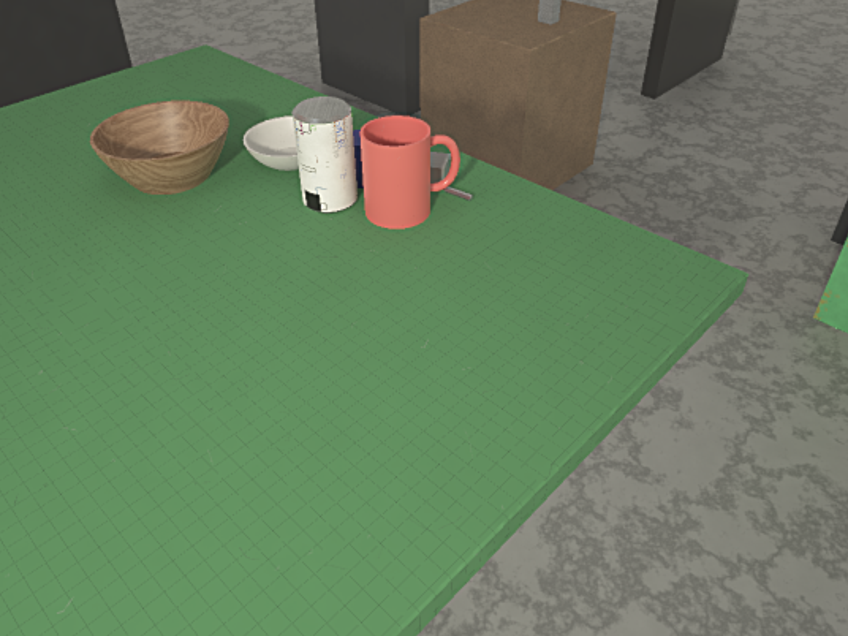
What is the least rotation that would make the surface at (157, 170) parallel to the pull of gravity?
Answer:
23°
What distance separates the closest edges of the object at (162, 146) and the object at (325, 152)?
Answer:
10.7 centimetres
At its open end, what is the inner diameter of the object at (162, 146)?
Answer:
15.9 centimetres
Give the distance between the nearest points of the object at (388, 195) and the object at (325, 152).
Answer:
1.4 centimetres
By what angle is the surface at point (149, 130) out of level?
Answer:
62°
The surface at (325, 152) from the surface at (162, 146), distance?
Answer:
29.2 centimetres
